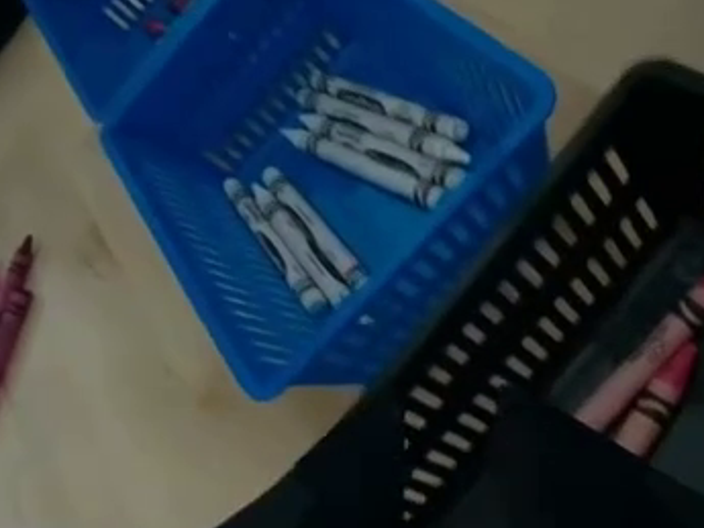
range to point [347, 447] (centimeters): 7.9
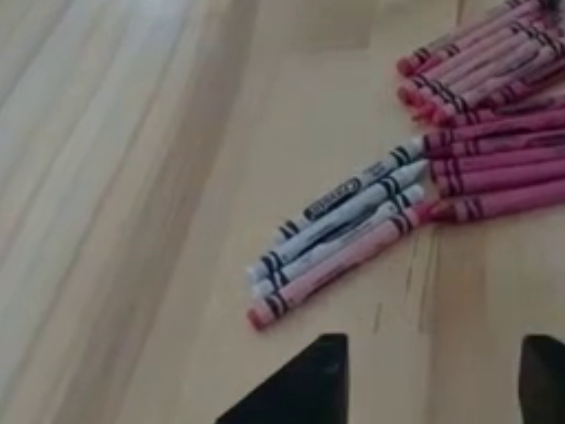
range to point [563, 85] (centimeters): 32.7
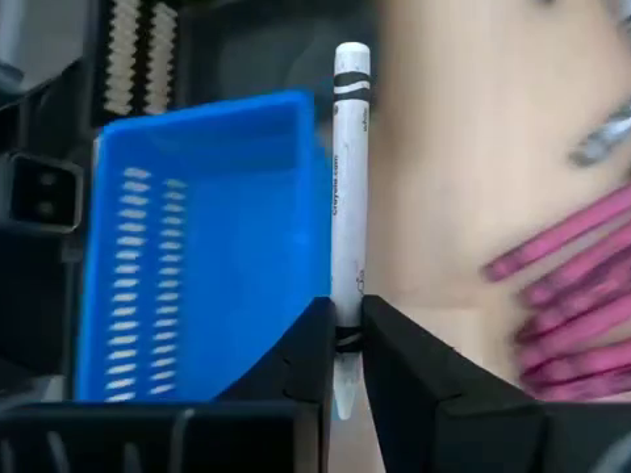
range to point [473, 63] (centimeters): 19.0
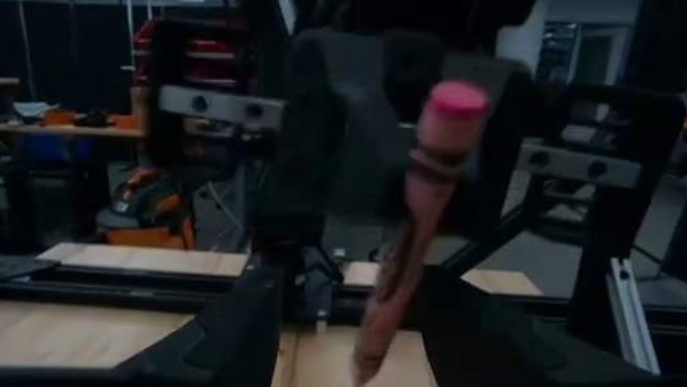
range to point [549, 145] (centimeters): 16.9
